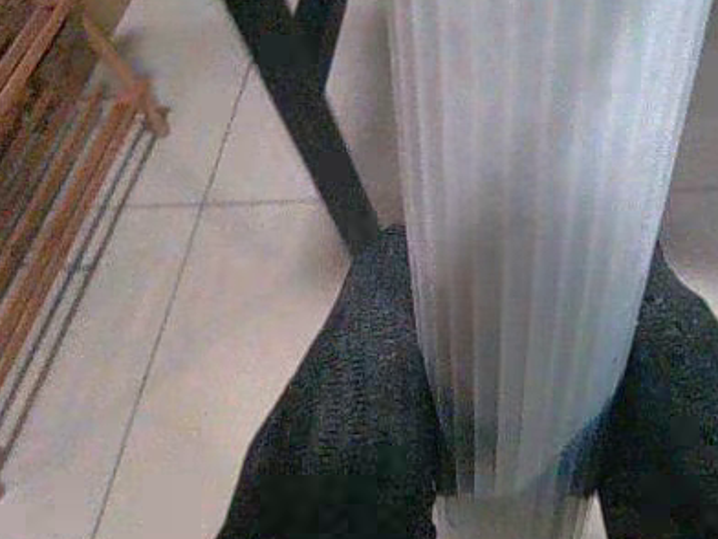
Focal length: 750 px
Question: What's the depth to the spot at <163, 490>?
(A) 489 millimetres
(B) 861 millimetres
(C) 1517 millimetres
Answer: B

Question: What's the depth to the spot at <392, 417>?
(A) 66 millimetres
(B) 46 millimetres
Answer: A

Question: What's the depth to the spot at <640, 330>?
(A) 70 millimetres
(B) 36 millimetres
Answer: A

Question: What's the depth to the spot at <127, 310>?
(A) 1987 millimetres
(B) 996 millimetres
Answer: B

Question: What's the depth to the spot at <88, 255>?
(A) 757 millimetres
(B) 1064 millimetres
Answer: B

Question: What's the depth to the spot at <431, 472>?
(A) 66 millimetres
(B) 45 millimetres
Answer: A

